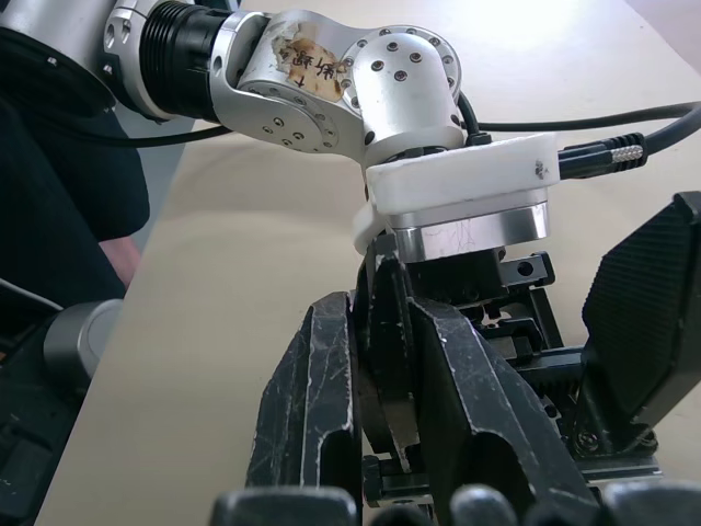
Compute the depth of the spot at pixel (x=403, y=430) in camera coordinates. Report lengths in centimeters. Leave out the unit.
9
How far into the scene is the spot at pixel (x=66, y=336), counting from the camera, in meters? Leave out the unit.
0.34
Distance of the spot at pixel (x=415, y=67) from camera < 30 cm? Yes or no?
yes
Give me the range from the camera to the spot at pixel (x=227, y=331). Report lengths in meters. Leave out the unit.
0.21
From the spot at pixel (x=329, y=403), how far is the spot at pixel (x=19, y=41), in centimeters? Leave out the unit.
24
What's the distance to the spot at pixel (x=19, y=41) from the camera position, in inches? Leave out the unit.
8
